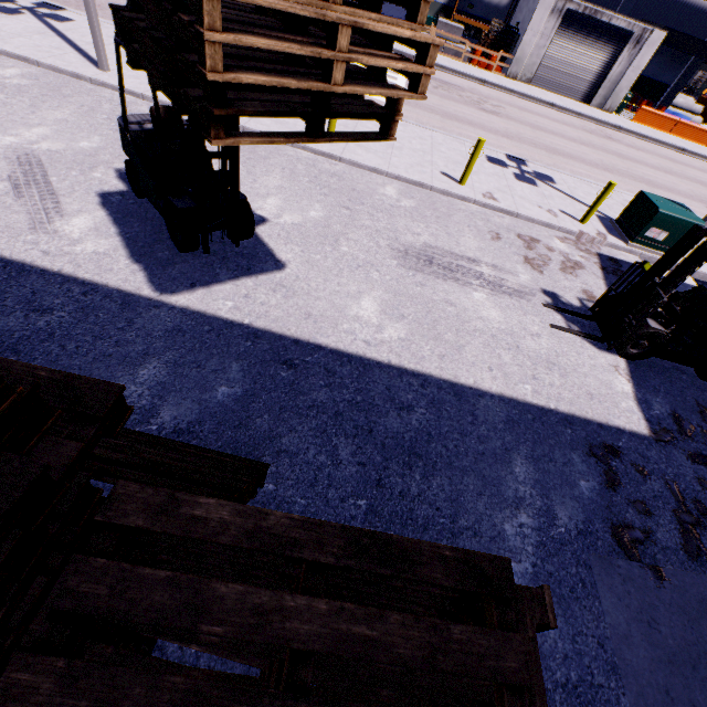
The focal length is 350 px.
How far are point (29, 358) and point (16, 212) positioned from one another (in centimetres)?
300

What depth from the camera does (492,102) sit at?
812 inches

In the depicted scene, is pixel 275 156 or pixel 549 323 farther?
pixel 275 156

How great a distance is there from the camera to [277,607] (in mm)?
1443

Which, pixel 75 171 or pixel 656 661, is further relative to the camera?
pixel 75 171

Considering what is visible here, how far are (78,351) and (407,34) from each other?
453 cm

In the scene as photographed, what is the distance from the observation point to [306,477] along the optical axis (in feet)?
12.4

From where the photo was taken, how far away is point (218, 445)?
3.77m

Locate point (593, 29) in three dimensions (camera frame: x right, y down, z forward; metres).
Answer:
(16.80, -22.67, 24.72)

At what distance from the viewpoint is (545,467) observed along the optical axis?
457 centimetres

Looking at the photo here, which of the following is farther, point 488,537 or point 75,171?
point 75,171

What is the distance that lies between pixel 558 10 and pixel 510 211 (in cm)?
2612

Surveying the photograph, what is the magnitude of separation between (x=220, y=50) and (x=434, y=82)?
23605 mm

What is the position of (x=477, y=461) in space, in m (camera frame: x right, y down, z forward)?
(1.55, 1.34, 4.40)

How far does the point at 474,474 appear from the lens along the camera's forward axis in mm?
4266

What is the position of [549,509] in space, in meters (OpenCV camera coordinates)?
(2.33, 1.86, 4.20)

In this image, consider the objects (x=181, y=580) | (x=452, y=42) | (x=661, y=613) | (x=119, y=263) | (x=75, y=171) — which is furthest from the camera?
(x=452, y=42)

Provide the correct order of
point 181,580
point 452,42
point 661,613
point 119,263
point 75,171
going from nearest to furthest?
1. point 181,580
2. point 661,613
3. point 119,263
4. point 75,171
5. point 452,42

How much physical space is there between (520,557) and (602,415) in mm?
2933

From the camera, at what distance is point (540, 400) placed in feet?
17.6

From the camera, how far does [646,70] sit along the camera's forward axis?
31.4 metres

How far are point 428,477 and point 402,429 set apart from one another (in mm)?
649

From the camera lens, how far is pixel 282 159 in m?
8.70
